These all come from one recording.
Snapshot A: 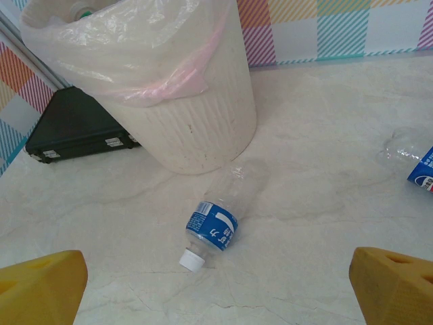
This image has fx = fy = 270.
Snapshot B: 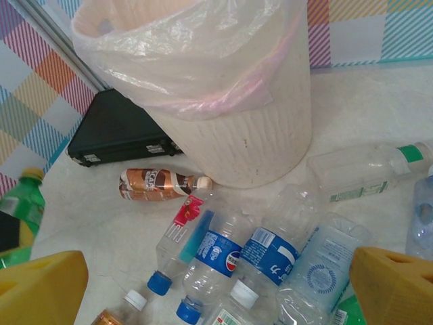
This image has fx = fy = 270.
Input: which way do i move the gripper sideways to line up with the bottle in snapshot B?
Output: left
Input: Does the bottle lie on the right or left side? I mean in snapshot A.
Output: right
